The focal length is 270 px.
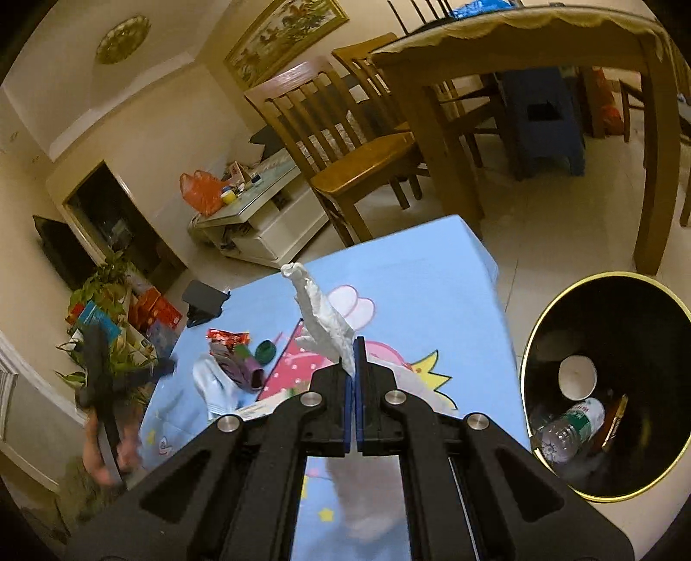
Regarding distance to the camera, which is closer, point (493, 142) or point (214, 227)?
point (493, 142)

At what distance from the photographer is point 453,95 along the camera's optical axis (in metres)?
1.236

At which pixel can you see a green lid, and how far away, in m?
(264, 351), 0.328 m

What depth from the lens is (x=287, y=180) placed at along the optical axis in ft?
4.589

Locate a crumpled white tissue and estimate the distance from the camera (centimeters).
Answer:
[322, 317], 10.9 centimeters

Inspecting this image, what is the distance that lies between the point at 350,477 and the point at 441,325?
0.164 meters

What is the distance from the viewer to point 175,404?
1.152 feet

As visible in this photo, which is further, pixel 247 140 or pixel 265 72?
pixel 247 140

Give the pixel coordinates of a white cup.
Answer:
(578,376)

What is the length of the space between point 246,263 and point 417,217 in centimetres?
132.6

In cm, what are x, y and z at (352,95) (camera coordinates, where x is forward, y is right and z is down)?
(106.8, 1.6, -88.8)

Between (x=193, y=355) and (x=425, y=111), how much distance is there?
0.811m

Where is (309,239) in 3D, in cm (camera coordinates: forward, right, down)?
(155.2, -23.5, -22.7)

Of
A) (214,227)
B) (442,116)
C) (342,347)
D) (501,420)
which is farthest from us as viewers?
(214,227)

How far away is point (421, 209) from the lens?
1.274 m

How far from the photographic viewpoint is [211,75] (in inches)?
102.47

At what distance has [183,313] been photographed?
197.8 centimetres

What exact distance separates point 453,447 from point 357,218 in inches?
31.18

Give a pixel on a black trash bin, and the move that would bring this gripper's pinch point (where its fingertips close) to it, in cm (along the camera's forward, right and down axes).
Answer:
[562,310], offset (8.8, 22.9, -0.1)

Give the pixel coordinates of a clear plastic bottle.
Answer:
(569,425)

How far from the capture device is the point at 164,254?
2966 millimetres

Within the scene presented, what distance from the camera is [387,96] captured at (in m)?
1.047
